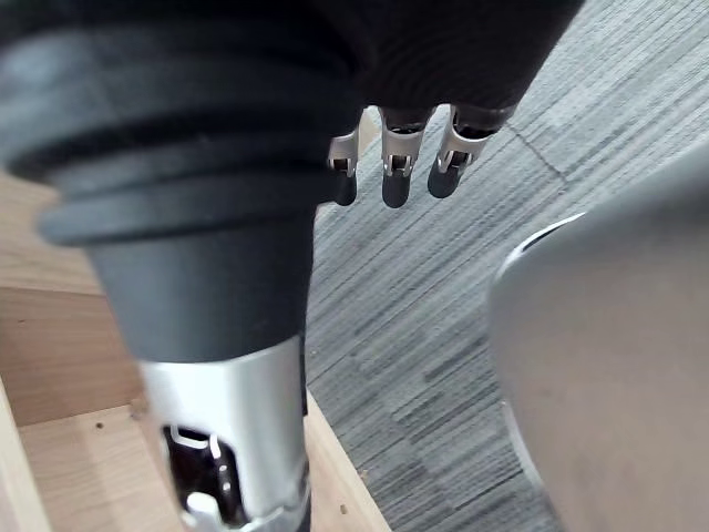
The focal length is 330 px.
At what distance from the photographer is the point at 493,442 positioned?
535 mm

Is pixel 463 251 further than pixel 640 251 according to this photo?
Yes

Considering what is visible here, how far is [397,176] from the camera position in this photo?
0.626 ft

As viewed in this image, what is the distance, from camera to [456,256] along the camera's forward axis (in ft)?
1.911

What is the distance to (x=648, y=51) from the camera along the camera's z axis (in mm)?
504

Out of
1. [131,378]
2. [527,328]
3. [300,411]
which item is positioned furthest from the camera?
[131,378]

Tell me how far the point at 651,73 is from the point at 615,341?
0.647 m

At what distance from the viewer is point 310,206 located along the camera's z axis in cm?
5.4

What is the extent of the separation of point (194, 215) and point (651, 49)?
767mm

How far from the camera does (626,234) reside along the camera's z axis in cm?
12.0

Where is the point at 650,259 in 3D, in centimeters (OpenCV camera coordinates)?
(10.3, -0.7, 11.1)

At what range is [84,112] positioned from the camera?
38 mm

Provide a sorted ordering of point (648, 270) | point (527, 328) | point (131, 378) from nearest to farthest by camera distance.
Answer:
point (648, 270)
point (527, 328)
point (131, 378)

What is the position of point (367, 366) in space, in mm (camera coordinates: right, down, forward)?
(43, 162, 627)

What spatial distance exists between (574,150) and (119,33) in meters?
0.665

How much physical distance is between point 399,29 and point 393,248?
570 mm

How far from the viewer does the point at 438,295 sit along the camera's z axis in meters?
0.588

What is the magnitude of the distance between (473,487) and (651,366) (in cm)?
54.2

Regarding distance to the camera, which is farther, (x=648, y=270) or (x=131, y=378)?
(x=131, y=378)

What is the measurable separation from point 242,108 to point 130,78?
0.012 m

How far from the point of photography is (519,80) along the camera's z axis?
8.7 centimetres

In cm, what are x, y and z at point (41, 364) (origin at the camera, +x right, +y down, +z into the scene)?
(-39.1, 10.8, 42.7)

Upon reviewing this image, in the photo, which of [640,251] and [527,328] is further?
[527,328]
